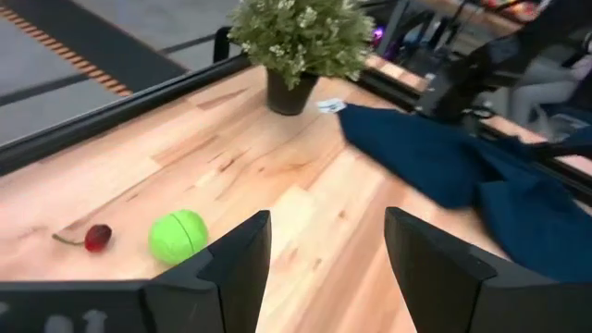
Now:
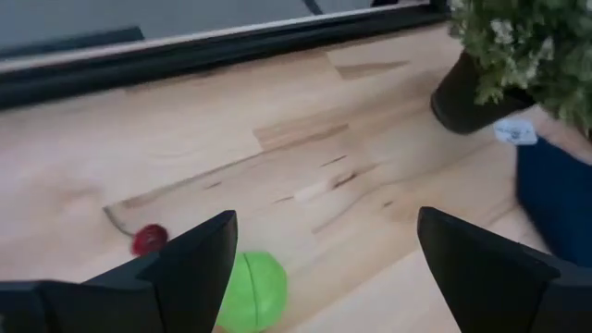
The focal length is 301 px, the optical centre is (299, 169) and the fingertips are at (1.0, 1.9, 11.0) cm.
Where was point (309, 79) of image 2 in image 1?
[179, 117]
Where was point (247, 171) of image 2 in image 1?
[155, 182]
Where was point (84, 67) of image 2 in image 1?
out of view
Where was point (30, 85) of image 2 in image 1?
out of view
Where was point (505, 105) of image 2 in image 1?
[303, 85]
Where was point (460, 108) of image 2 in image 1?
[287, 100]
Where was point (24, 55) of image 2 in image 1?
out of view
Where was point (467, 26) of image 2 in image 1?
[259, 55]
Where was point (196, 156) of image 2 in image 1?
[113, 184]
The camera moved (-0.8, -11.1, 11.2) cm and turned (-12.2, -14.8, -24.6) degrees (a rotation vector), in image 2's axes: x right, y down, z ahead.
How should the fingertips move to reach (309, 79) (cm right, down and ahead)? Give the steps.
Match in image 1: (179, 117)
Lens distortion: small
Without the rotation = (179, 117) rotated by (12.2, 14.8, 24.6) degrees = (301, 23)
Parallax in y = 23 - 79 = -56 px
Pixels from centre = 23 - 169 = -146 px
Depth = (focal length * move down - pixels from centre * move ahead) / parallax = (301 * (-11.1) - (-146) * 11.2) / (-56) = (-3341.1 - (-1635.2)) / (-56) = -1705.9 / (-56) = 30.5 cm
Right of the camera = (x - centre x) * depth / focal length = (309 - 299) * 30.5 / 301 = 1.0 cm
Down from the camera = (y - centre y) * depth / focal length = (79 - 169) * 30.5 / 301 = -9.1 cm
Offset = (right, down, depth) - fingertips = (1.0, -9.1, 30.5) - (1.0, 1.9, 11.0) = (0.0, -11.0, 19.5) cm
If I closed now, would that point be between the fingertips? no
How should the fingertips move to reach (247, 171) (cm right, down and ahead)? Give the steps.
Match in image 1: (155, 182)
Lens distortion: small
Without the rotation = (155, 182) rotated by (12.2, 14.8, 24.6) degrees = (257, 78)
Parallax in y = 78 - 171 = -93 px
Pixels from centre = 78 - 169 = -91 px
Depth = (focal length * move down - pixels from centre * move ahead) / parallax = (301 * (-11.1) - (-91) * 11.2) / (-93) = (-3341.1 - (-1019.2)) / (-93) = -2321.9 / (-93) = 25.0 cm
Right of the camera = (x - centre x) * depth / focal length = (247 - 299) * 25.0 / 301 = -4.3 cm
Down from the camera = (y - centre y) * depth / focal length = (171 - 169) * 25.0 / 301 = 0.2 cm
Offset = (right, down, depth) - fingertips = (-4.3, 0.2, 25.0) - (1.0, 1.9, 11.0) = (-5.3, -1.7, 14.0) cm
If I closed now, would that point be between the fingertips? no
